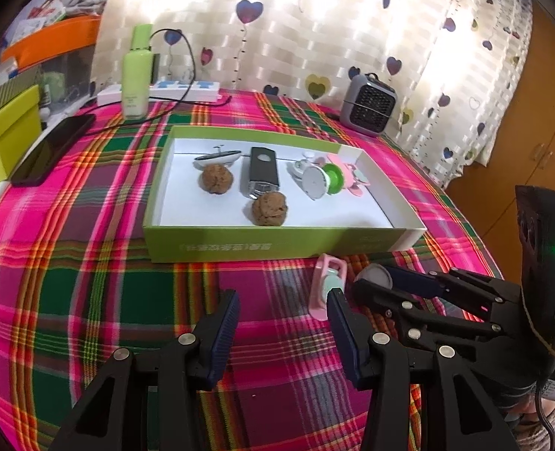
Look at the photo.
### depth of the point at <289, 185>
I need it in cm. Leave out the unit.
23.7

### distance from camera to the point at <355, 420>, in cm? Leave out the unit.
9.7

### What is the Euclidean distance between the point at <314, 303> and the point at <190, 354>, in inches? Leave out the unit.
3.6

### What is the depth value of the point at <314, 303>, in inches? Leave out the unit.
5.5

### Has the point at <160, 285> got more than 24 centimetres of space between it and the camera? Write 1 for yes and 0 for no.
0

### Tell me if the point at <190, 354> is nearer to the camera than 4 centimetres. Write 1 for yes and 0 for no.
0

